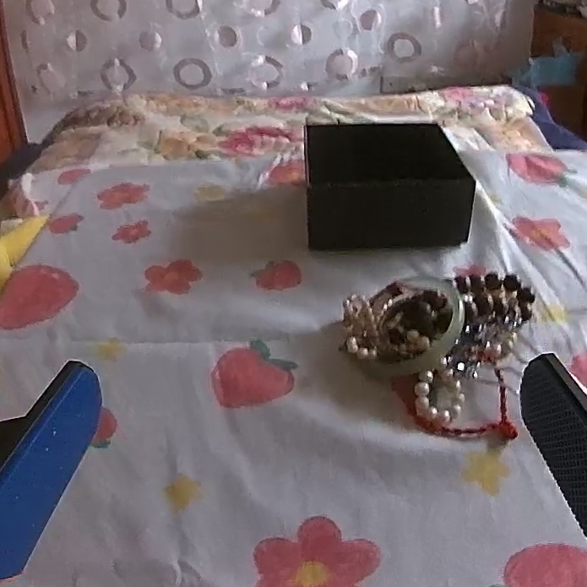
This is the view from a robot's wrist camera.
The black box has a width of 12.7 cm.
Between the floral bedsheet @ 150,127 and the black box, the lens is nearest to the black box.
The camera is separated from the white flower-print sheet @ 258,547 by 20.2 cm.
